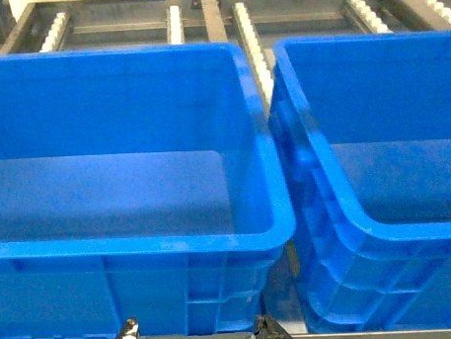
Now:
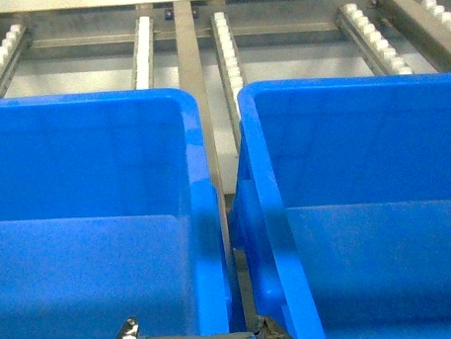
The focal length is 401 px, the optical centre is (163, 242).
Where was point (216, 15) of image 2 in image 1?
[237, 5]
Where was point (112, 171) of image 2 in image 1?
[172, 110]
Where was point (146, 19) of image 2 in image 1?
[176, 8]
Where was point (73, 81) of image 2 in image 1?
hidden
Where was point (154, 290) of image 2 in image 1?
[205, 201]
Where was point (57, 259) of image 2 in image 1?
[127, 181]
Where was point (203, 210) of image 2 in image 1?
[256, 113]
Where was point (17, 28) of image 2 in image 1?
[62, 15]
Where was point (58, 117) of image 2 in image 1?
[138, 63]
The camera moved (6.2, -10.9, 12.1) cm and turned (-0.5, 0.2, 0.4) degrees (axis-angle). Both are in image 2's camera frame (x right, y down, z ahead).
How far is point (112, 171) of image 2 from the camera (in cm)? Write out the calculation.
Same point in image 1: (172, 110)
Lens distortion: small
Corrected for the turn = (172, 110) rotated by (0.5, -0.2, -0.4) degrees = (170, 106)
Parallax in y = 106 - 171 = -65 px
Pixels from centre = 106 - 242 = -136 px
Depth = (focal length * move down - pixels from centre * move ahead) / parallax = (401 * (-10.9) - (-136) * 12.1) / (-65) = (-4370.9 - (-1645.6)) / (-65) = -2725.3 / (-65) = 41.9 cm
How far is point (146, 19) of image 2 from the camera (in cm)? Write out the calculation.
Same point in image 1: (176, 8)
Lens distortion: small
Corrected for the turn = (176, 8) rotated by (0.5, -0.2, -0.4) degrees = (173, 3)
Parallax in x = 173 - 146 = 27 px
Pixels from centre = 173 - 163 = 10 px
Depth = (focal length * move right - pixels from centre * move ahead) / parallax = (401 * 6.2 - 10 * 12.1) / 27 = (2486.2 - 121) / 27 = 2365.2 / 27 = 87.6 cm
